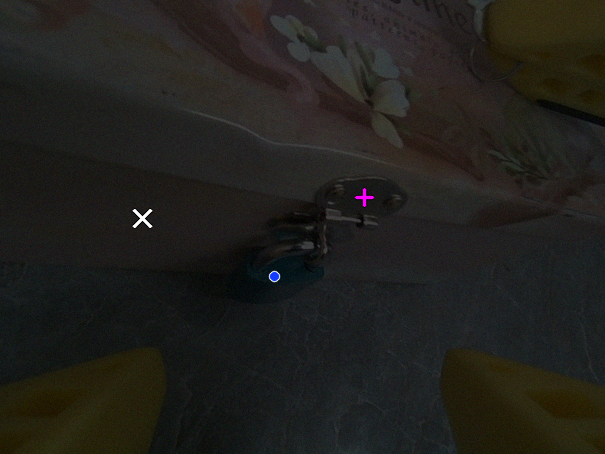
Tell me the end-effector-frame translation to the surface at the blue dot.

0.8 centimeters to the left, 1.4 centimeters up and 1.9 centimeters forward in the gripper frame.

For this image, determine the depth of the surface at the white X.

Around 8.7 centimeters.

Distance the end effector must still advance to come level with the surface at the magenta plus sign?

About 0.6 centimeters, forward only.

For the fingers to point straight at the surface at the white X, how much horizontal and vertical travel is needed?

Correction is 3.8 centimeters to the left and 3.6 centimeters up.

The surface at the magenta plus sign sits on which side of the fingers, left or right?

I'd say right.

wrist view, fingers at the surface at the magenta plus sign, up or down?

Should be up.

